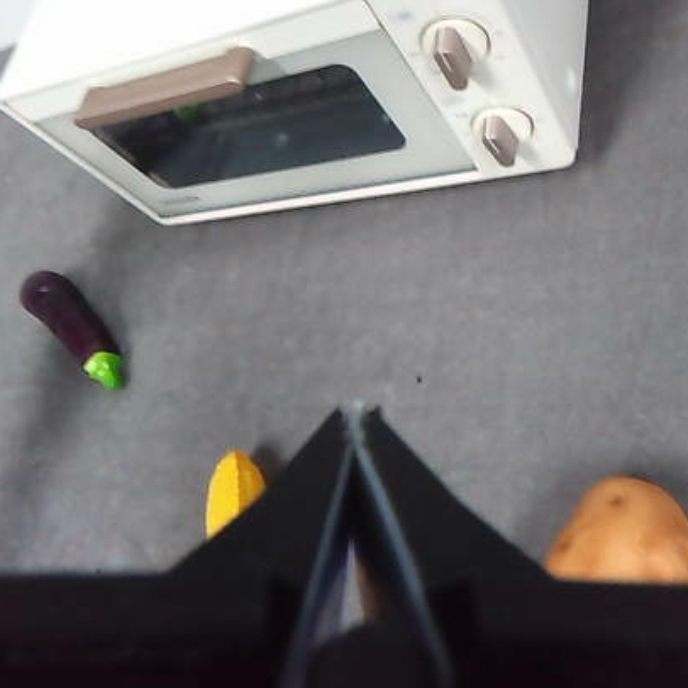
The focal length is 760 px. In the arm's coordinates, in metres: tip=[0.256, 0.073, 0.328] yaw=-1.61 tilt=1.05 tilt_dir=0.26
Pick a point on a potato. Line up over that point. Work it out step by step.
Potato: pixel (624, 531)
Going straight down, the gripper lands at: (654, 673)
Offset right in the picture ≈ 0.006 m, ignoring height (the point only appears left of the landing spot because of the viewpoint)
Offset up in the picture ≈ 0.051 m
Picture right, in the arm's axes = (cos(yaw), sin(yaw)) = (cos(-1.61), sin(-1.61)) = (-0.039, -0.999)
Picture up, in the arm's axes = (-sin(yaw), cos(yaw)) = (0.999, -0.039)
Move = offset right * picture right + offset up * picture up = 0.006 * (-0.039, -0.999) + 0.051 * (0.999, -0.039) = (0.051, -0.008) m
New position = tip + move = (0.256, 0.073) + (0.051, -0.008) = (0.307, 0.065) m
Distance to move = sqrt(0.051^2 + (-0.008)^2) = 0.052 m
Lined up before the move (within 0.02 m)? 0.052 >= 0.02, so no
